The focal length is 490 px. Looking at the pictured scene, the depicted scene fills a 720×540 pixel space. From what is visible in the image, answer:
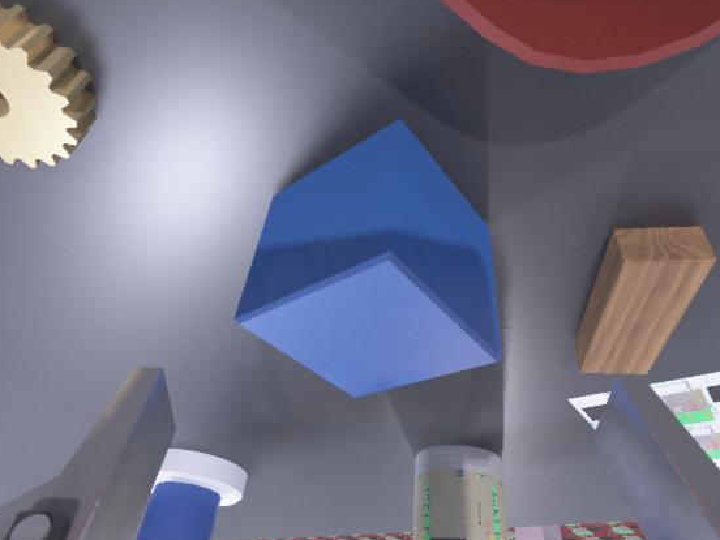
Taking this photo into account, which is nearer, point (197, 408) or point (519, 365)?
point (519, 365)

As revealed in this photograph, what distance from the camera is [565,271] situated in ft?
0.601

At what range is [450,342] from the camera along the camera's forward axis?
0.130 metres

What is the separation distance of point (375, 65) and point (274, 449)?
0.317m

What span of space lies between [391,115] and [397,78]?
0.011 meters

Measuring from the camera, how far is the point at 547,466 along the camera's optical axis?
34.1 centimetres

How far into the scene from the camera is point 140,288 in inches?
8.69

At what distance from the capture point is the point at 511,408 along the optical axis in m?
0.277

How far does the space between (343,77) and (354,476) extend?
0.351 m

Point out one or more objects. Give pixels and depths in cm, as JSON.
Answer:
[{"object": "gear", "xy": [17, 72], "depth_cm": 12.4}, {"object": "cube", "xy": [375, 270], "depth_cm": 10.9}, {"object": "block", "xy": [641, 296], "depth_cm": 16.5}]

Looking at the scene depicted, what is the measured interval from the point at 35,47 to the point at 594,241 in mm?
178

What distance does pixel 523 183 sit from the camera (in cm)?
15.3

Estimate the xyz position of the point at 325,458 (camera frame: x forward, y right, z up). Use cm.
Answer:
(37.6, -2.6, -14.4)

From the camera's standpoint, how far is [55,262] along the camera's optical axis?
21.1 cm

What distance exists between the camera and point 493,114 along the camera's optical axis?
0.135 metres

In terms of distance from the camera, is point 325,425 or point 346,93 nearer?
point 346,93

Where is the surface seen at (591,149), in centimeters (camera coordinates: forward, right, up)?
(14.1, 6.7, 3.5)
